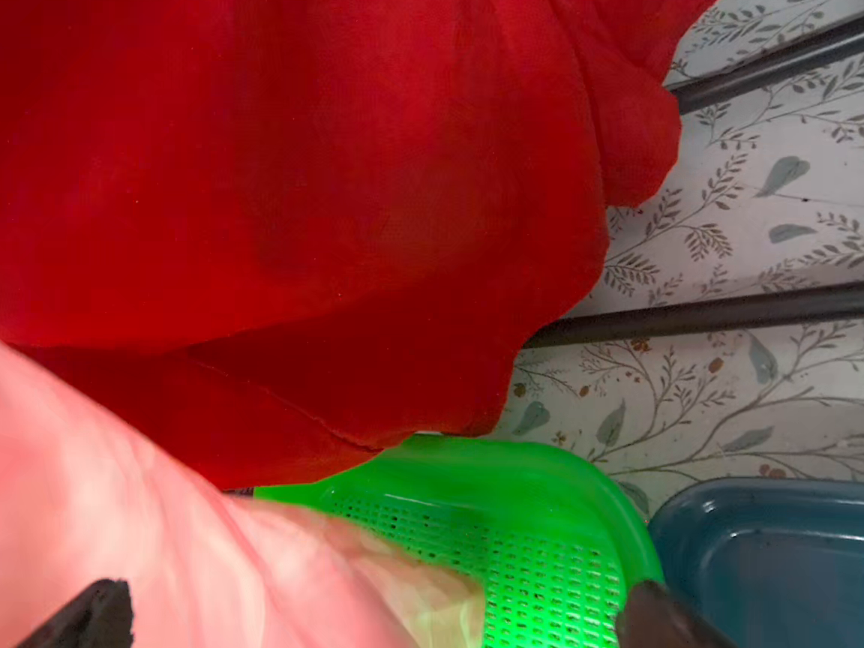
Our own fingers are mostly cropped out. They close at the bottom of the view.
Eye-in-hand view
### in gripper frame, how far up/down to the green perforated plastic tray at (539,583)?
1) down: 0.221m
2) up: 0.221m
1

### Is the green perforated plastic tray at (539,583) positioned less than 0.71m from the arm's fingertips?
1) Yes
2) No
1

